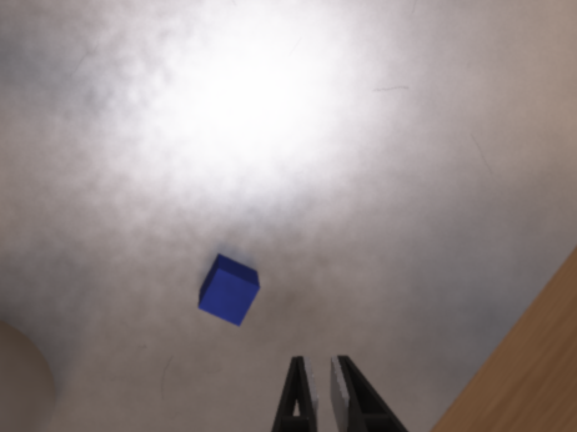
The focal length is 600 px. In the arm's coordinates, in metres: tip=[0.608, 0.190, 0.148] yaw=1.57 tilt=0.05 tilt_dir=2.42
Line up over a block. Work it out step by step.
Block: at (229, 290)
Spot straight below the gripper: (287, 275)
Gap right in the picture ≈ -0.024 m
Gap up in the picture ≈ 0.002 m
Picture right, in the arm's axes = (cos(yaw), sin(yaw)) = (cos(1.57), sin(1.57)) = (0.001, 1.000)
Picture up, in the arm's axes = (-sin(yaw), cos(yaw)) = (-1.000, 0.001)
Move = gap right * picture right + gap up * picture up = -0.024 * (0.001, 1.000) + 0.002 * (-1.000, 0.001) = (-0.002, -0.024) m
Goal = tip + move = (0.608, 0.190) + (-0.002, -0.024) = (0.606, 0.166) m
Distance to move = sqrt((-0.002)^2 + (-0.024)^2) = 0.024 m
Lined up already (within 0.02 m)? 0.024 >= 0.02, so no
